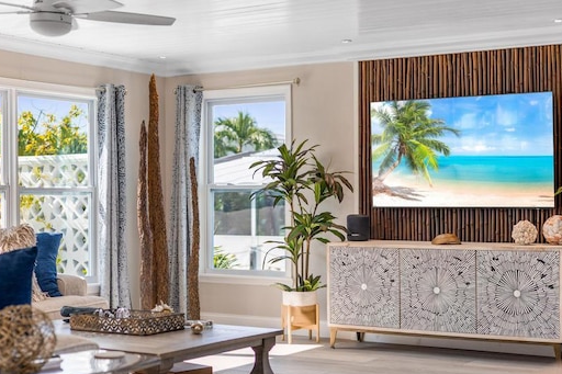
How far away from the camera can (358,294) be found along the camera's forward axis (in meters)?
7.20

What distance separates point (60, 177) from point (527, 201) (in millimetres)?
3952

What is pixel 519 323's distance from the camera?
6505mm

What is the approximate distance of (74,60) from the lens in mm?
7872

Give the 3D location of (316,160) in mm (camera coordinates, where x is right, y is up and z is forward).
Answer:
(304, 224, 7604)

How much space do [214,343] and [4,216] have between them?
3223 mm

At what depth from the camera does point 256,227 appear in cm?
842

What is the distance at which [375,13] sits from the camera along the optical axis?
20.5 ft

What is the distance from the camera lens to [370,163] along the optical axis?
769 cm

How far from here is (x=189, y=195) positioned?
336 inches

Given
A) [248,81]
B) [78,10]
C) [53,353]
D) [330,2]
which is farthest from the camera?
[248,81]

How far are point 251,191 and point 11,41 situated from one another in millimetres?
2566

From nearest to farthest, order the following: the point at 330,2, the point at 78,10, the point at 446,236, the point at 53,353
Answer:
the point at 53,353, the point at 78,10, the point at 330,2, the point at 446,236

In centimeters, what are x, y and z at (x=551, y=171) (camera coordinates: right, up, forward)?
(207, 12, 681)

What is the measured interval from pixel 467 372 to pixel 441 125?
6.80 ft

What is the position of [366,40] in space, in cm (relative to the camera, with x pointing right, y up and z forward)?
(70, 120, 731)

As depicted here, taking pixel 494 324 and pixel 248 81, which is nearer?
pixel 494 324

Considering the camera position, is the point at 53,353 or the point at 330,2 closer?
the point at 53,353

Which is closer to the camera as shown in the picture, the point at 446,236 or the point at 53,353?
the point at 53,353

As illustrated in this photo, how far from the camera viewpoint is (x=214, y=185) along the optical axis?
28.3 ft

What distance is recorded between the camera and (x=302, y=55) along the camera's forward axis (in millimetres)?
7952

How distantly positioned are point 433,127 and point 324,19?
148cm

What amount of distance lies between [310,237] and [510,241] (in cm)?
166
